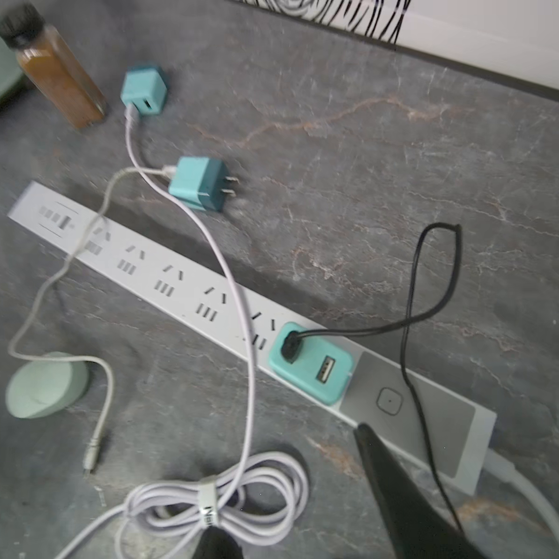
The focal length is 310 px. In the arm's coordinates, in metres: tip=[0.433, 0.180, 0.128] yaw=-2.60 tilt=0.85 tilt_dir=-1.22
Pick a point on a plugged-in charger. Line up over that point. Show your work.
Plugged-in charger: at (316, 367)
Where the gripper would land: (225, 430)
Gap right in the picture ~ 0.044 m
Gap up in the picture ~ 0.033 m
Picture right, in the arm's axes = (cos(yaw), sin(yaw)) = (cos(-2.60), sin(-2.60)) = (-0.857, -0.516)
Picture up, in the arm's axes = (-sin(yaw), cos(yaw)) = (0.516, -0.857)
Move = gap right * picture right + gap up * picture up = 0.044 * (-0.857, -0.516) + 0.033 * (0.516, -0.857) = (-0.021, -0.051) m
Goal = tip + move = (0.433, 0.180) + (-0.021, -0.051) = (0.412, 0.129) m
Length of the move = sqrt((-0.021)**2 + (-0.051)**2) = 0.055 m
Already lined up (within 0.02 m)? 0.055 >= 0.02, so no
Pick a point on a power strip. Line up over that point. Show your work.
Power strip: at (183, 288)
Where the gripper would land: (225, 430)
Gap right in the picture ~ -0.036 m
Gap up in the picture ~ 0.090 m
Picture right, in the arm's axes = (cos(yaw), sin(yaw)) = (cos(-2.60), sin(-2.60)) = (-0.857, -0.516)
Picture up, in the arm's axes = (-sin(yaw), cos(yaw)) = (0.516, -0.857)
Move = gap right * picture right + gap up * picture up = -0.036 * (-0.857, -0.516) + 0.090 * (0.516, -0.857) = (0.077, -0.059) m
Goal = tip + move = (0.433, 0.180) + (0.077, -0.059) = (0.510, 0.121) m
Length of the move = sqrt(0.077**2 + (-0.059)**2) = 0.097 m
Already lined up (within 0.02 m)? 0.097 >= 0.02, so no
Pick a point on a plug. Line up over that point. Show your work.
Plug: at (199, 177)
Where the gripper would land: (225, 430)
Gap right in the picture ~ -0.030 m
Gap up in the picture ~ 0.165 m
Picture right, in the arm's axes = (cos(yaw), sin(yaw)) = (cos(-2.60), sin(-2.60)) = (-0.857, -0.516)
Picture up, in the arm's axes = (-sin(yaw), cos(yaw)) = (0.516, -0.857)
Move = gap right * picture right + gap up * picture up = -0.030 * (-0.857, -0.516) + 0.165 * (0.516, -0.857) = (0.111, -0.126) m
Goal = tip + move = (0.433, 0.180) + (0.111, -0.126) = (0.544, 0.054) m
Length of the move = sqrt(0.111**2 + (-0.126)**2) = 0.168 m
Already lined up (within 0.02 m)? 0.168 >= 0.02, so no
